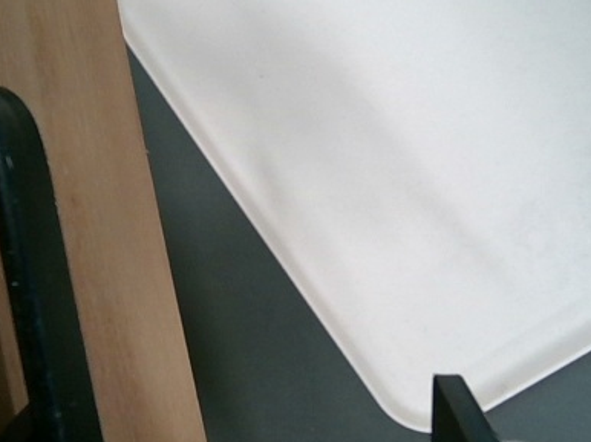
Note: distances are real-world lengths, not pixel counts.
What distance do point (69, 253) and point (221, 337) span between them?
9.67 inches

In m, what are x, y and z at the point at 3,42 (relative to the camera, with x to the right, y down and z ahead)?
(-0.090, -0.055, 0.176)

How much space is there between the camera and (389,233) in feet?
1.205

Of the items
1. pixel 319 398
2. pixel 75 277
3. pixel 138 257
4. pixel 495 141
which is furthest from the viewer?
pixel 319 398

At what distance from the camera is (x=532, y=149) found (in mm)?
335

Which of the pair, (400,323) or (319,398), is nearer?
(400,323)

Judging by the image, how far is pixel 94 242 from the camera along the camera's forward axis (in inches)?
7.75

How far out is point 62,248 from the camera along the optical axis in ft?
0.403

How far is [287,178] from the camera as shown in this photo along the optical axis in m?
0.385

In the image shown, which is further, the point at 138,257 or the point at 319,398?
the point at 319,398

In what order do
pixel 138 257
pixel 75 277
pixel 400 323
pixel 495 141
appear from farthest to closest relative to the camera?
1. pixel 400 323
2. pixel 495 141
3. pixel 138 257
4. pixel 75 277

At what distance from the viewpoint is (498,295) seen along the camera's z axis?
35.1cm

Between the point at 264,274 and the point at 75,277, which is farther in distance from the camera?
the point at 264,274

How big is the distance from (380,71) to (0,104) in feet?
0.892

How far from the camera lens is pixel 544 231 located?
13.32 inches

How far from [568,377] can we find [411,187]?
5.57 inches

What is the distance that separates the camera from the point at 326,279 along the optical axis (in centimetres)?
38.4

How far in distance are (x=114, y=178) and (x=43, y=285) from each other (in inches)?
4.06

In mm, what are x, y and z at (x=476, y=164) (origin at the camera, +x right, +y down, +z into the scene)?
(106, -34, 346)

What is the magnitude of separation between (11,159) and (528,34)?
0.980ft

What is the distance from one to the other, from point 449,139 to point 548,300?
10.8 cm

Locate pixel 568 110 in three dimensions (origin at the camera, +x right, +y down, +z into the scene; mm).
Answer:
(152, -62, 326)

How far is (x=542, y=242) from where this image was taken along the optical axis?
339 mm
